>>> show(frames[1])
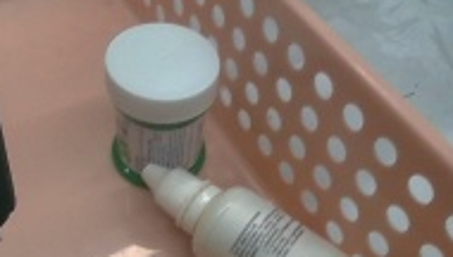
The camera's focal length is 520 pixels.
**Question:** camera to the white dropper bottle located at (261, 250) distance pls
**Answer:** 0.167 m.

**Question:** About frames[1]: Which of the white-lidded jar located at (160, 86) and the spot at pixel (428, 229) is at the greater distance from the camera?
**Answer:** The white-lidded jar located at (160, 86).

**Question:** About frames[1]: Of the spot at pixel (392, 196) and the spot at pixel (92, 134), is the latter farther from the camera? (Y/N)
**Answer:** Y.

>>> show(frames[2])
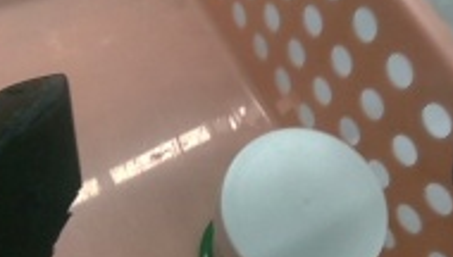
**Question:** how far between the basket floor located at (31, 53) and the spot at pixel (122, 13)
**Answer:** 0.037 m.

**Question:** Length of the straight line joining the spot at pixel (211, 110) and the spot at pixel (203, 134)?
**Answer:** 0.010 m.

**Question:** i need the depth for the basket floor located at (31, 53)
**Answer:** 0.188 m.

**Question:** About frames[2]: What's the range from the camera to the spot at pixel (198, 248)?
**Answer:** 0.165 m.

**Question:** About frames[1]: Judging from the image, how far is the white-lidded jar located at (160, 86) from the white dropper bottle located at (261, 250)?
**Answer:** 0.064 m.

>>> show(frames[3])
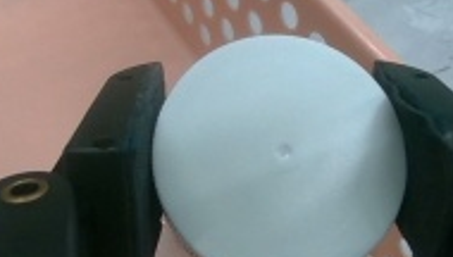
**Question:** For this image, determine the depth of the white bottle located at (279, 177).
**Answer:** 0.090 m.

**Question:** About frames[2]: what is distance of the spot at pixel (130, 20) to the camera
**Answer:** 0.200 m.

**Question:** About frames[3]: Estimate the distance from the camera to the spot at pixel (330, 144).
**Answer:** 0.091 m.

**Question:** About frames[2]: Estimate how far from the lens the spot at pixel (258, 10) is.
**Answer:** 0.172 m.

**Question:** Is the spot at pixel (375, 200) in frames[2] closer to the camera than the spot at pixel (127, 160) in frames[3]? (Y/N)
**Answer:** N.

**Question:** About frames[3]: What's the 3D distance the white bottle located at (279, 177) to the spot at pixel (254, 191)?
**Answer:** 0.005 m.

